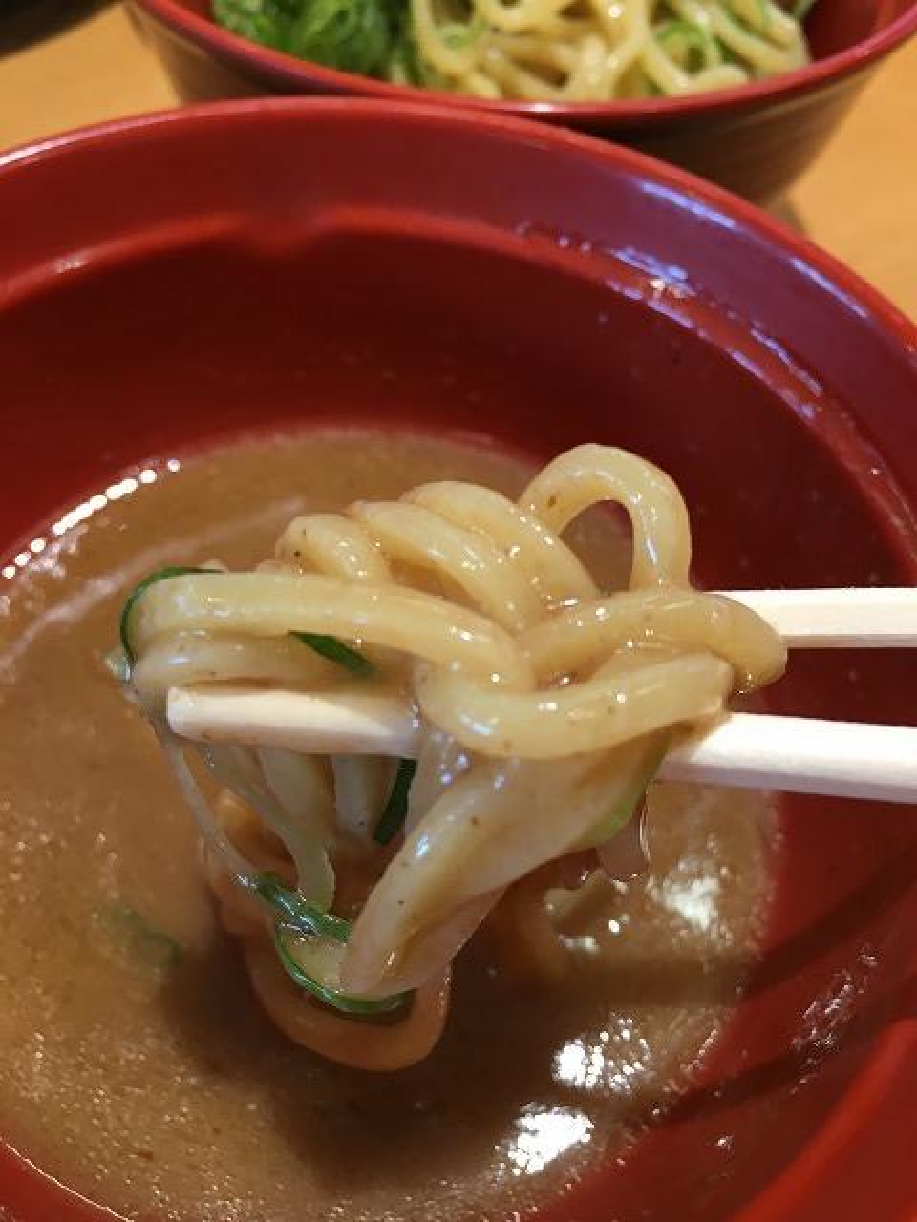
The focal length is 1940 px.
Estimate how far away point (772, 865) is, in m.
0.281
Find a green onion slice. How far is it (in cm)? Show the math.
Pixel: (316, 949)
Endpoints: (256, 879), (369, 1016)
Size in the image = sqrt((369 - 256)^2 + (1016 - 879)^2) = 178 px
Real size ≈ 2.1 cm
Distance = focal length * real size / size in the image = 1940 * 2.1 / 178 = 22.9 cm
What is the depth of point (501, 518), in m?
0.226
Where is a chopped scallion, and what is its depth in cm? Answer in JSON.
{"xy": [335, 652], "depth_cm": 21.3}
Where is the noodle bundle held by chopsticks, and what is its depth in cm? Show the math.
Pixel: (484, 715)
Endpoints: (226, 927), (673, 491)
Size in the image = sqrt((673 - 226)^2 + (927 - 491)^2) = 624 px
Real size ≈ 6.9 cm
Distance = focal length * real size / size in the image = 1940 * 6.9 / 624 = 21.5 cm
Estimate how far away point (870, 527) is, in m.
0.264
